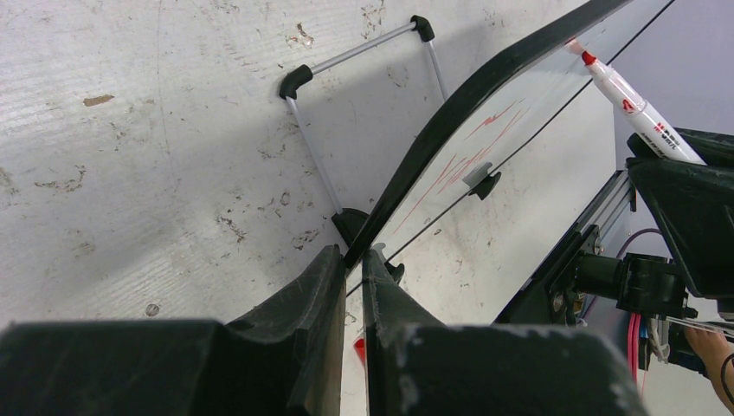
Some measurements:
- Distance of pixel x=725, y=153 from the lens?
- 0.157 metres
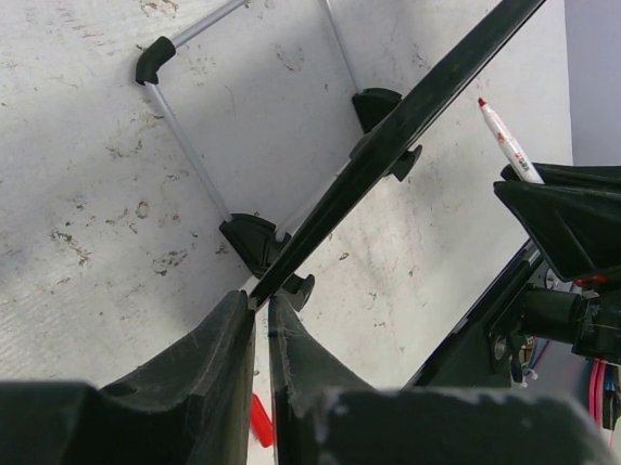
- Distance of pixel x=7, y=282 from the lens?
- 0.192 metres
